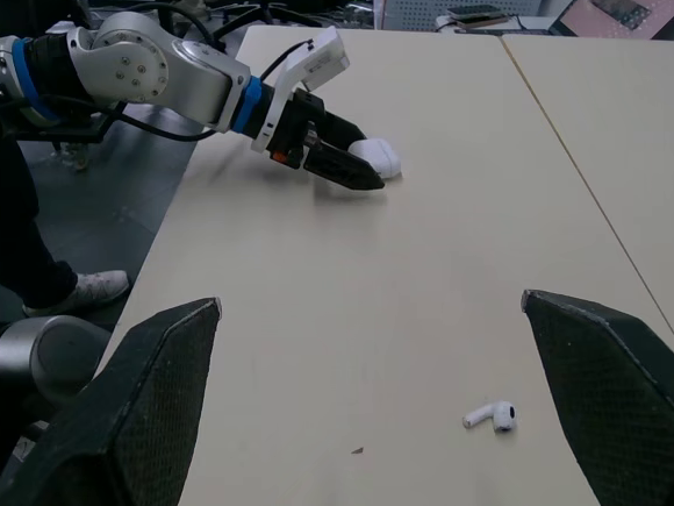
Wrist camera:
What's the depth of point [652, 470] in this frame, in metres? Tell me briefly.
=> From the lens, point [652, 470] is about 0.063m away.
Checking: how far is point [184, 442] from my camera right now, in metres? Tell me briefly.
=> Relative to the camera, point [184, 442] sits at a depth of 0.079m.
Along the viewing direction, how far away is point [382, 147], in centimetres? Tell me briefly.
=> Seen from the camera, point [382, 147] lies at a depth of 43.4cm.
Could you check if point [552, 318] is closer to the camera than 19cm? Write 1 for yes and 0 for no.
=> 1
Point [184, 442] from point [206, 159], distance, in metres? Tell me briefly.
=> The vector from point [184, 442] to point [206, 159] has a length of 0.400m.
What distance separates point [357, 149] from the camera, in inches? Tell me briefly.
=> Point [357, 149] sits 16.9in from the camera.
